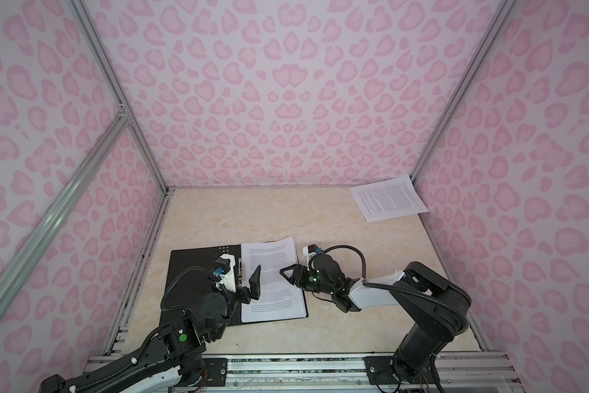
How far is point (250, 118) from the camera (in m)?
1.008
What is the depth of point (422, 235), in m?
1.067
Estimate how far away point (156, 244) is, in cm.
104.9
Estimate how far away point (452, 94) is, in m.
0.930
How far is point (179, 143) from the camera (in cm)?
108.2
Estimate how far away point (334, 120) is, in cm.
101.5
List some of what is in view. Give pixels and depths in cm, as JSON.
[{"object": "aluminium base rail", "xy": [453, 369], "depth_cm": 76.2}]
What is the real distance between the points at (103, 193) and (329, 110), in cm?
85.7
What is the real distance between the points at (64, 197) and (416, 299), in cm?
85.4
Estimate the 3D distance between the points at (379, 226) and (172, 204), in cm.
92.5
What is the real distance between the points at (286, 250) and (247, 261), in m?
0.158
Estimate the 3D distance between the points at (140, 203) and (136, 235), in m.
0.134
